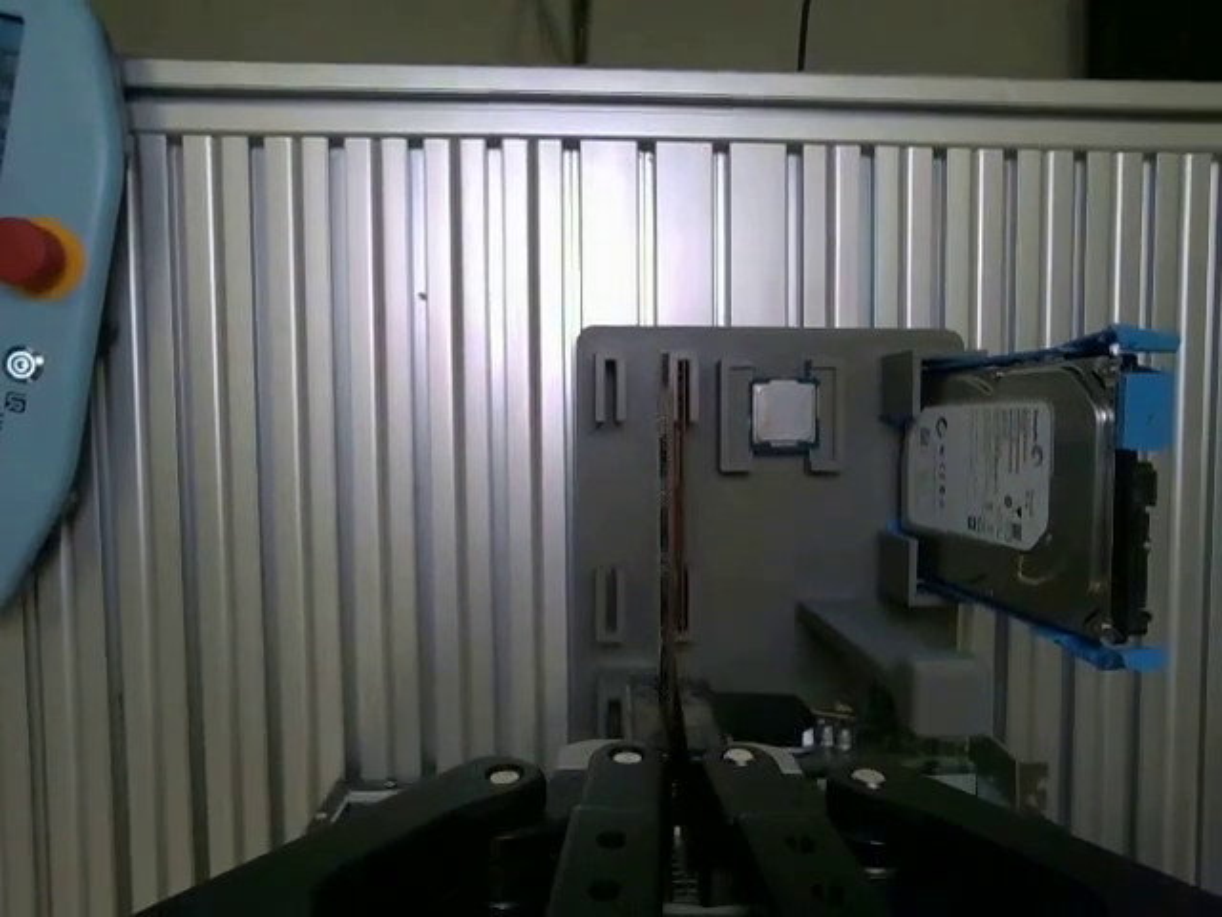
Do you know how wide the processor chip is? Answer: It's about 3.3 cm across.
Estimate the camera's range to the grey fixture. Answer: The depth is 39.3 cm.
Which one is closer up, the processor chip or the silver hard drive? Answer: The closer one is the silver hard drive.
